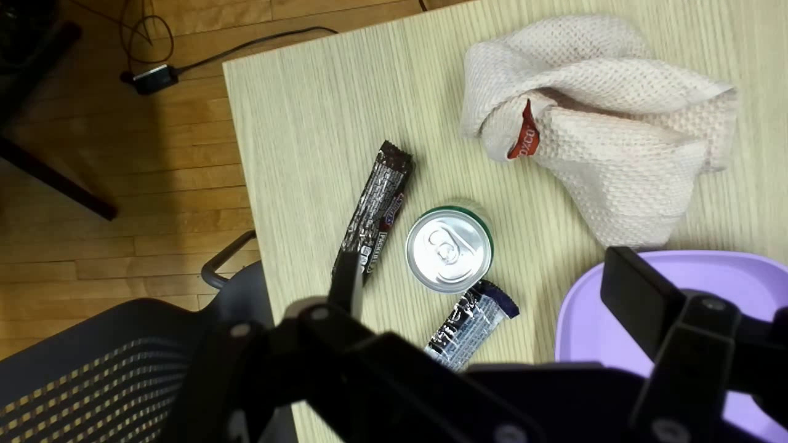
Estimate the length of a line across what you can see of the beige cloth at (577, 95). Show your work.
Real size ≈ 16.7 cm
Edges: (502, 37), (692, 185)
Size in pixels = √((692 - 502)² + (185 - 37)²) = 241 px
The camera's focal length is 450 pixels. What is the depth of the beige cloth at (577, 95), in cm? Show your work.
Distance = focal length × real size / size in pixels = 450 × 16.7 / 241 = 31.2 cm
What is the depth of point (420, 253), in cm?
28.8
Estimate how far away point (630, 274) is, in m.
0.138
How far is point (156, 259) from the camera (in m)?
1.290
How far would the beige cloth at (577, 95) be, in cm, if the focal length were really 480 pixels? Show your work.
Distance = focal length × real size / size in pixels = 480 × 16.7 / 241 = 33.3 cm
